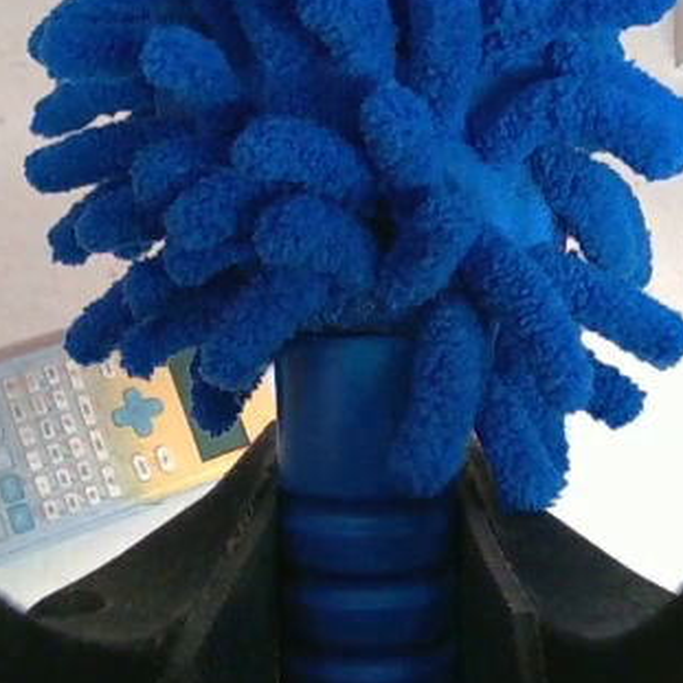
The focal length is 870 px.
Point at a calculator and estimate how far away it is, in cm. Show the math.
Pixel: (14, 455)
Opposite edges: (49, 348), (105, 521)
Span in the image = sqrt((105 - 49)^2 + (521 - 348)^2) = 182 px
Actual span ≈ 7.7 cm
Depth = focal length * actual span / span in the image = 870 * 7.7 / 182 = 36.8 cm
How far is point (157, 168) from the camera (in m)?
0.099
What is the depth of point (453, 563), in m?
0.110
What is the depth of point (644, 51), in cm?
51.3
